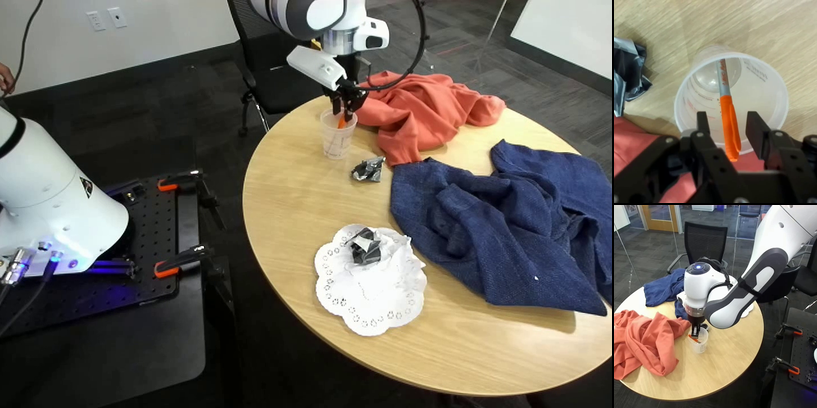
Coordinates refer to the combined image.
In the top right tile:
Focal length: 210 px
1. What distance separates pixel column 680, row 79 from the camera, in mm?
Pixel column 680, row 79 appears at a camera distance of 270 mm.
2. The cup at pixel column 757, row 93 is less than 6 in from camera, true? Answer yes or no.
No.
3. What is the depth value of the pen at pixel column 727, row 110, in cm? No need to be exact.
Looking through the camera, the pen at pixel column 727, row 110 is about 20 cm away.
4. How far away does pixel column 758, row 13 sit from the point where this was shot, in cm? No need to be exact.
Looking through the camera, pixel column 758, row 13 is about 25 cm away.
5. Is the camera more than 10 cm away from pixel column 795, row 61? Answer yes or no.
Yes.
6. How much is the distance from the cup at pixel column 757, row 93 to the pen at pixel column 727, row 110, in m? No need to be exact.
The cup at pixel column 757, row 93 and the pen at pixel column 727, row 110 are 0.04 m apart.
